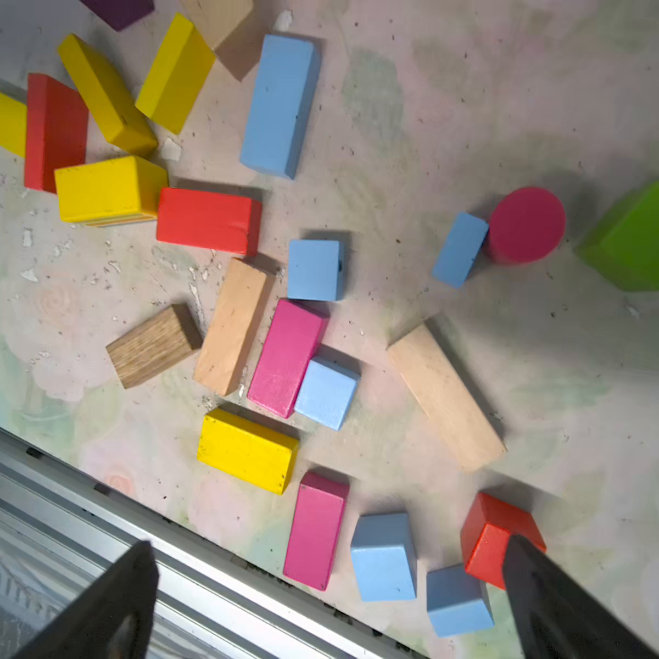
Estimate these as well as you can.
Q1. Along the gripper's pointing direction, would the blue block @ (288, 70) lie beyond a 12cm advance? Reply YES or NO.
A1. YES.

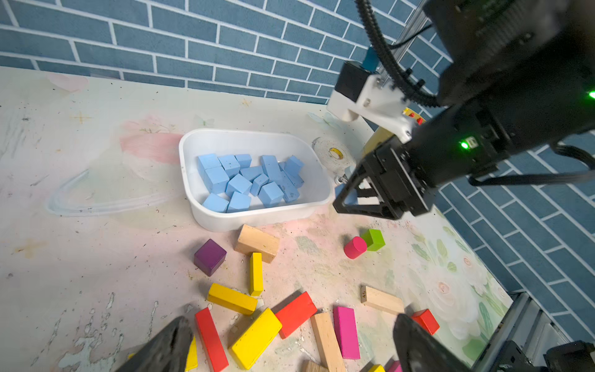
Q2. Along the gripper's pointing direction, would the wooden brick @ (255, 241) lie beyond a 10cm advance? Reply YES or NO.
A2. YES.

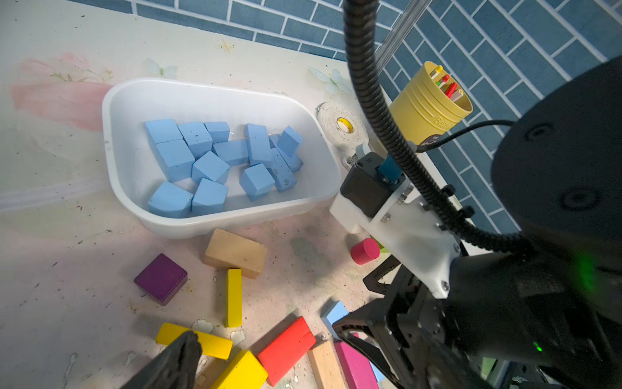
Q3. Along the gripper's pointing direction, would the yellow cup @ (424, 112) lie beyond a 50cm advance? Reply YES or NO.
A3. NO.

